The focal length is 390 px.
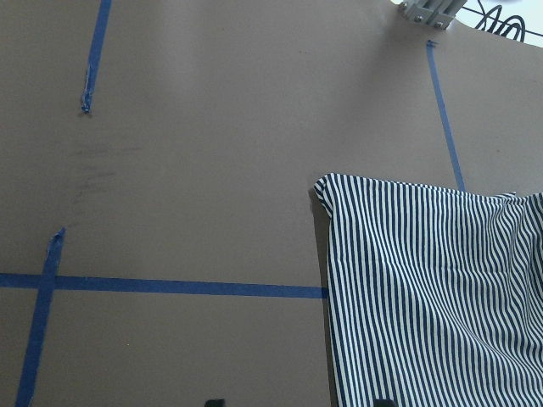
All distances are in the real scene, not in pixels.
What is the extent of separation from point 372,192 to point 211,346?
209 millimetres

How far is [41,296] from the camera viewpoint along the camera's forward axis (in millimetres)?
281

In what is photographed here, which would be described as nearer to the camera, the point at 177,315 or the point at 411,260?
the point at 177,315

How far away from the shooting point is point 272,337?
31.7 cm

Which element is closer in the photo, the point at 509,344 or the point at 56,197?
the point at 56,197

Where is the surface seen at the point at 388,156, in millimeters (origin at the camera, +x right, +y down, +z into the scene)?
(126, -54, 430)

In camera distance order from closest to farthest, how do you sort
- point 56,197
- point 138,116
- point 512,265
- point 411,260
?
point 56,197 → point 138,116 → point 411,260 → point 512,265

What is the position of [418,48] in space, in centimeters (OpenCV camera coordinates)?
(19.3, -20.7, 51.9)

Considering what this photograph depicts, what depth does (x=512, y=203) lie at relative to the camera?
450mm

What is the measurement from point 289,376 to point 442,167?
28.8 cm

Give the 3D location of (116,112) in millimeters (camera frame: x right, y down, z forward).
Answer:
(-140, -84, 355)

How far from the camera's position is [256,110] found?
0.40m

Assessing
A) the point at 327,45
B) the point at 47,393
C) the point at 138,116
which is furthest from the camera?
the point at 327,45

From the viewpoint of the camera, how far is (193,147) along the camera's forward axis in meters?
0.36

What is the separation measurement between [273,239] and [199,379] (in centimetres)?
12.8

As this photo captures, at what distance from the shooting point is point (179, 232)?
1.077ft

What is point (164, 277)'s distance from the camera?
12.24 inches

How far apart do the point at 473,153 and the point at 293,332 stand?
0.32 meters

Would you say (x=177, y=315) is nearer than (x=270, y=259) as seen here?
Yes

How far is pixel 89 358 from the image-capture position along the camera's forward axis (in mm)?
274

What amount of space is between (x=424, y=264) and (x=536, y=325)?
131 millimetres

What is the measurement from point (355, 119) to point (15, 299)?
35.5cm

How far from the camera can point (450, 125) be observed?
48.0cm
